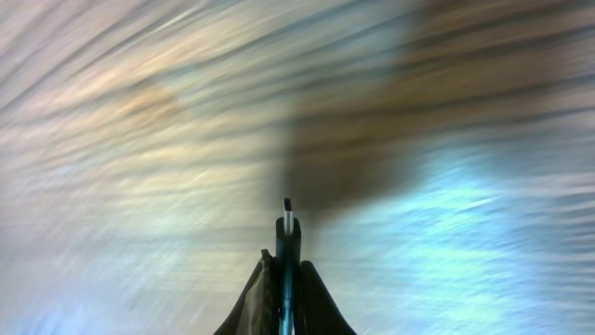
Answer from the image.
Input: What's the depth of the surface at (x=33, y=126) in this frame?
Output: 129 millimetres.
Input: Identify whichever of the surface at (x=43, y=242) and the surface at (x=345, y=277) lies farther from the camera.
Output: The surface at (x=43, y=242).
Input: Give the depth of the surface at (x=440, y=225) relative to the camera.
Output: 90 millimetres.
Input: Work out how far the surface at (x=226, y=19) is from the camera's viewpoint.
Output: 79 millimetres.
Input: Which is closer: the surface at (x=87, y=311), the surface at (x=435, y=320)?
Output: The surface at (x=435, y=320).
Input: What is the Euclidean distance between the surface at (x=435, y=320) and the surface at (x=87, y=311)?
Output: 237 millimetres.
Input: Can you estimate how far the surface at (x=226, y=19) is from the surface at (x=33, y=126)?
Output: 109 millimetres.
